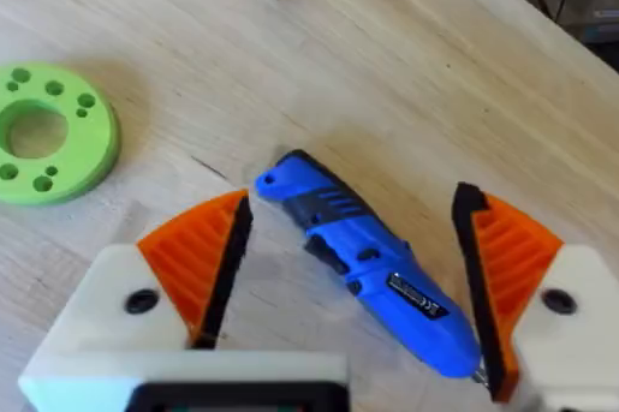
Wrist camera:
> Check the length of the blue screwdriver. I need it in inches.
Maybe 7.8 inches.
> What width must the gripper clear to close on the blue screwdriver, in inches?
roughly 2.1 inches
